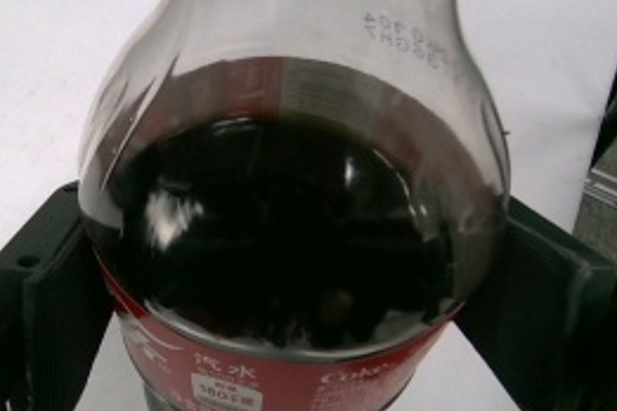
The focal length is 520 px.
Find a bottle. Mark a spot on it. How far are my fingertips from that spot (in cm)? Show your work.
Where the fingertips would meet: pixel (282, 239), depth: about 11.4 cm
Bottle: pixel (291, 187), depth: about 6.6 cm
Forward = object depth - fingertip depth = 6.6 - 11.4 = -4.8 cm
Right of the fingertips: about -0.3 cm
Down from the fingertips: about -1.0 cm
Straight-line distance = sqrt(forward^2 + right^2 + down^2) = sqrt((-4.8)^2 + (-0.3)^2 + (-1.0)^2) = 4.9 cm
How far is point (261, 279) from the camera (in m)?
0.067
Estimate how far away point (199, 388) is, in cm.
7.9
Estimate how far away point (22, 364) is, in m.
0.078
